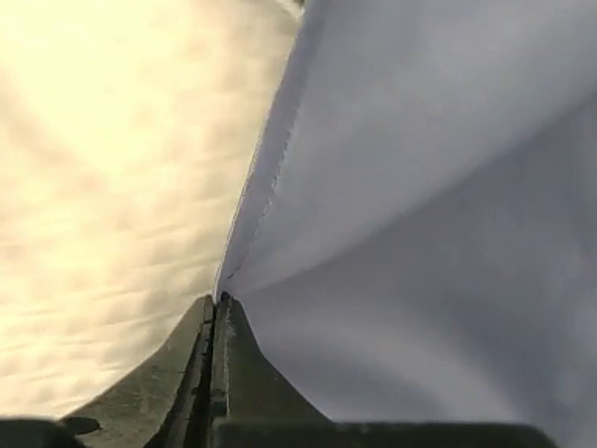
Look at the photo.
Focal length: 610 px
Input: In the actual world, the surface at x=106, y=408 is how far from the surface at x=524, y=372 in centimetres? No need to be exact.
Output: 20 cm
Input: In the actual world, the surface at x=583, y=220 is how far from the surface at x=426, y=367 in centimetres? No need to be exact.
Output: 8 cm
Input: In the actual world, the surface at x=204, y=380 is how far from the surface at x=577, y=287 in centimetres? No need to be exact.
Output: 19 cm
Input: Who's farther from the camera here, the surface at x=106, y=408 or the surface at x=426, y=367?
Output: The surface at x=426, y=367
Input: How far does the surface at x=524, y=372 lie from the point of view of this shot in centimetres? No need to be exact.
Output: 24 cm
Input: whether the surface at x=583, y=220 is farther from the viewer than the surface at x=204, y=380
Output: Yes
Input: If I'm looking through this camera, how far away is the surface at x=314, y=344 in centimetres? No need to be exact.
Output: 21 cm
